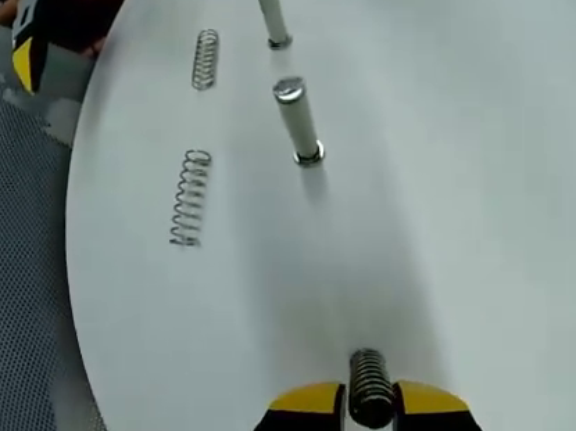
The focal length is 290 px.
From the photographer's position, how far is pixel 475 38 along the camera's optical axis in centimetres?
15.8

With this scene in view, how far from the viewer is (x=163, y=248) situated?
160 millimetres

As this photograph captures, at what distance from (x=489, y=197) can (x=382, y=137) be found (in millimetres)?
66

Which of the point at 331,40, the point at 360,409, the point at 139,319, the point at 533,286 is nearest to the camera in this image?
the point at 360,409

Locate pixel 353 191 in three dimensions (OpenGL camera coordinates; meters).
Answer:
(0.032, 0.012, -0.144)

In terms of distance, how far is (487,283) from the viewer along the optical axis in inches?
4.64

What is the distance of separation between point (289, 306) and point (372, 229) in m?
0.06

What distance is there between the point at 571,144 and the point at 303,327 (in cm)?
20.6

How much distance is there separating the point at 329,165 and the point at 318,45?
0.309ft

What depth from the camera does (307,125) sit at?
0.400 feet

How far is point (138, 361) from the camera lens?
149 mm

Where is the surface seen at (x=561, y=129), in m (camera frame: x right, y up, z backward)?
(0.174, 0.069, -0.128)

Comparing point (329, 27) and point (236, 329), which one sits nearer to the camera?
point (236, 329)

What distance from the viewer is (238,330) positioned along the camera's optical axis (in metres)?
0.14

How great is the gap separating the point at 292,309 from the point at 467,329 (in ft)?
0.28

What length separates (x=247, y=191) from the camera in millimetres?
156

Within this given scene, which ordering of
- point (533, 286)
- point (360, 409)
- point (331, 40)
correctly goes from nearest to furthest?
point (360, 409) → point (533, 286) → point (331, 40)

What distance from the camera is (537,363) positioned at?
0.10m

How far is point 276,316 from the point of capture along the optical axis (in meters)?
0.14

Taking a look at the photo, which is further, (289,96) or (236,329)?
(236,329)

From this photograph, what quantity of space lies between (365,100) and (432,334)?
132mm

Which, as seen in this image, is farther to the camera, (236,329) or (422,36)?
(422,36)

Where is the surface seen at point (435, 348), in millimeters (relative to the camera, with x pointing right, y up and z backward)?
(68, -63, -116)
